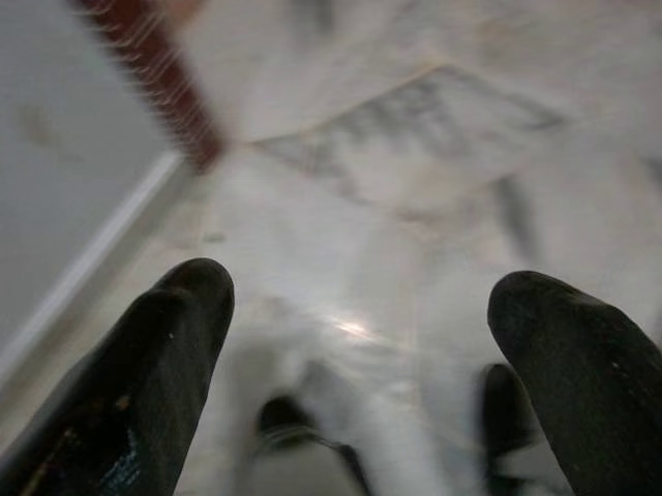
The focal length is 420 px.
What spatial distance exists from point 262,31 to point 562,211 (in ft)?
2.22

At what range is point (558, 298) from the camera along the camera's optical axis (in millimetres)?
80

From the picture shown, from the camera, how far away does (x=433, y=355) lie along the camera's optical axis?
0.65 metres

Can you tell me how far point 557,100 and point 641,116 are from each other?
0.564 feet

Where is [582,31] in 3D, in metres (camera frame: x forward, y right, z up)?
(0.849, 0.504, 0.446)

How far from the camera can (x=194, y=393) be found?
7.9 centimetres

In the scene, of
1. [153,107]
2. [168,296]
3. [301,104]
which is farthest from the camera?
[301,104]

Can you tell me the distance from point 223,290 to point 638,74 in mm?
1040

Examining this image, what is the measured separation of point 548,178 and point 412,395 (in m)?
0.48

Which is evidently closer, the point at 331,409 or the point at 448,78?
the point at 331,409

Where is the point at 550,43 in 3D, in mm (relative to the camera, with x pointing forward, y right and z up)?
(842, 435, 417)

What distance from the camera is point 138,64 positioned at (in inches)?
17.13

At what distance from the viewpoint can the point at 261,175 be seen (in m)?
0.75

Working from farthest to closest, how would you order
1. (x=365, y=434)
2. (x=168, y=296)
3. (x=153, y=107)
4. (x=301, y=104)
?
(x=301, y=104), (x=365, y=434), (x=153, y=107), (x=168, y=296)

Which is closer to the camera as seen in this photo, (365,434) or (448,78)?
(365,434)

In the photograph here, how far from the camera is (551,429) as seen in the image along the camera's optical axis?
78mm

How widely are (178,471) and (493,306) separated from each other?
0.246ft

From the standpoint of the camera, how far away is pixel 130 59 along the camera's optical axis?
0.42 meters

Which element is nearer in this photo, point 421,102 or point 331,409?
point 331,409

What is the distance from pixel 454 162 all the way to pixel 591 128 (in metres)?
0.29

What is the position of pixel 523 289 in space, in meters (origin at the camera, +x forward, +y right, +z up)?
(0.089, 0.040, -0.009)

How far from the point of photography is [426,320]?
666mm

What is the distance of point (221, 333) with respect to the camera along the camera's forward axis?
95 millimetres
